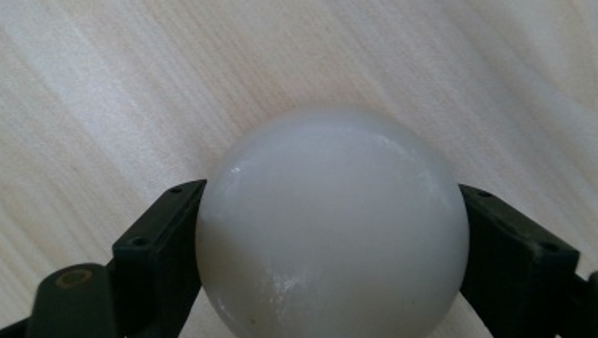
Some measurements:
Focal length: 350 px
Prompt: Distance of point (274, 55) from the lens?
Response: 10.6 centimetres

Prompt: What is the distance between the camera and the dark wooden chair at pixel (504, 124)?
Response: no dark wooden chair in this image

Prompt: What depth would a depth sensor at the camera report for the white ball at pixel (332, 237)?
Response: 7.4 centimetres

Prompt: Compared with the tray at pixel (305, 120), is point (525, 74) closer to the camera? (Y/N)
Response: no tray in this image

